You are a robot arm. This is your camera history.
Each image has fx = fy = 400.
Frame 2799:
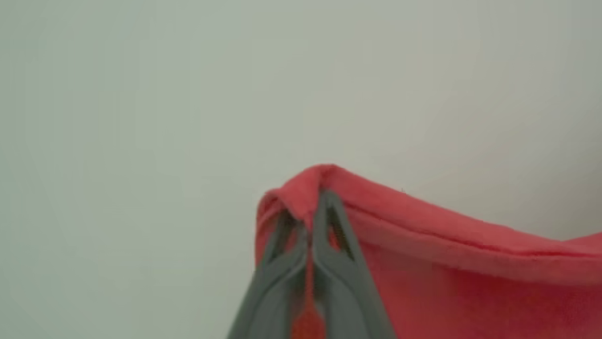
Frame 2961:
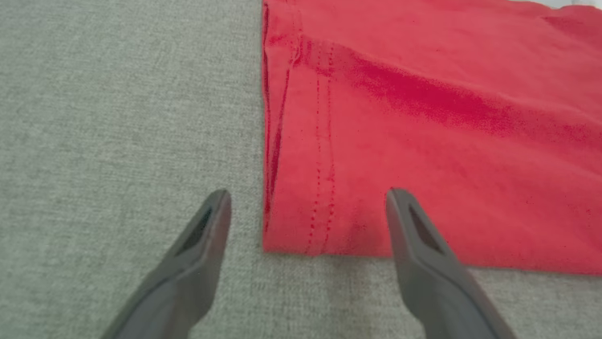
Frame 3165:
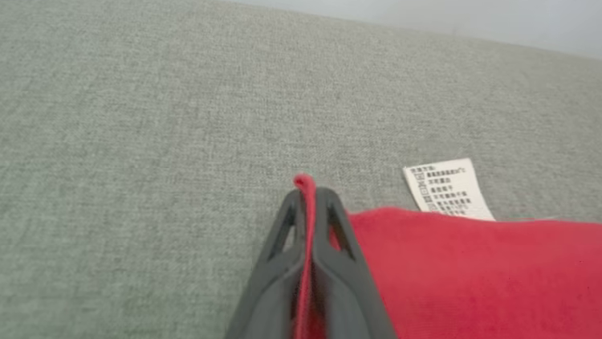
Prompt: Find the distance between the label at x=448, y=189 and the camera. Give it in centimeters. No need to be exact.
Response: 14 centimetres

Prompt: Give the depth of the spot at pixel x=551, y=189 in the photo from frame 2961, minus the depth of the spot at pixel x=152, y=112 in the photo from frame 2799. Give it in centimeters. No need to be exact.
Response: -22 centimetres

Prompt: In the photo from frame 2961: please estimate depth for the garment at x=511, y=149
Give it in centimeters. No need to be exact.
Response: 16 centimetres

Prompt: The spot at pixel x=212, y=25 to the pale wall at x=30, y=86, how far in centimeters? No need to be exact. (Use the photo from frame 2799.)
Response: 17 centimetres

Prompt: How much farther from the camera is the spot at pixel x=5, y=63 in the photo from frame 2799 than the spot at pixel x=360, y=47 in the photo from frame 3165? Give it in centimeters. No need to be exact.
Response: 11 centimetres

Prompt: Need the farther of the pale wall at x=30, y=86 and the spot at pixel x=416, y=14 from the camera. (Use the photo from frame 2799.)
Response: The spot at pixel x=416, y=14

